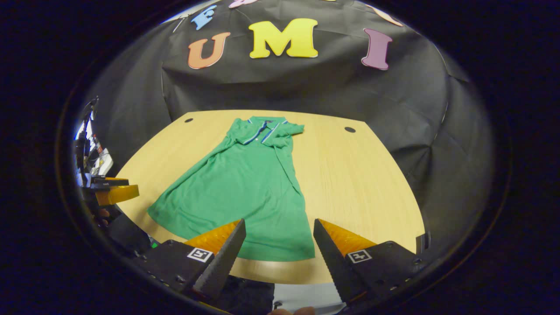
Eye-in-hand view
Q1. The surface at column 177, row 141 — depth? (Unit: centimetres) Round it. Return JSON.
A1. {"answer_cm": 46}

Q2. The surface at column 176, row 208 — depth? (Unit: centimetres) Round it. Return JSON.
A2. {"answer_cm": 24}

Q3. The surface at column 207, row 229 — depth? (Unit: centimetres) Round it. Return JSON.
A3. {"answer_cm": 21}

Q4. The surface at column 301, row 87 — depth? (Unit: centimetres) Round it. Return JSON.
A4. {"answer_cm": 62}

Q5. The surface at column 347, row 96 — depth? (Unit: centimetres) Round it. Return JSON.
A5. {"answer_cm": 59}

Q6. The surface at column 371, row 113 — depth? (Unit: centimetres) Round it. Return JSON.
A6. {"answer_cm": 61}

